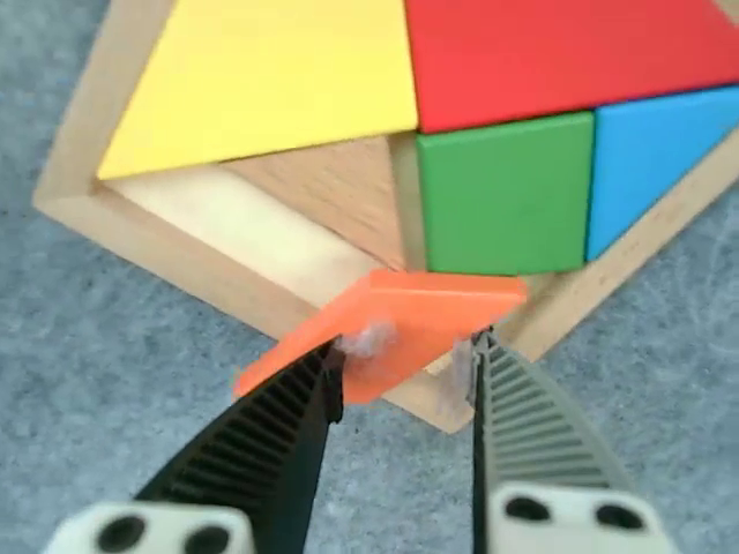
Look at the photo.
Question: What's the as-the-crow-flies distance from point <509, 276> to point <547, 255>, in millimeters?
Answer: 9 mm

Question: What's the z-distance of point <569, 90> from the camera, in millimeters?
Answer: 88 mm

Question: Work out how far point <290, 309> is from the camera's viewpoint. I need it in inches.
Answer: 4.6 in

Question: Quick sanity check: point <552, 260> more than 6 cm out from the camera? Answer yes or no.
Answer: Yes

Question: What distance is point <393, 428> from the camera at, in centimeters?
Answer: 14.0 cm

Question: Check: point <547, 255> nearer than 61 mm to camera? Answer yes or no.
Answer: No

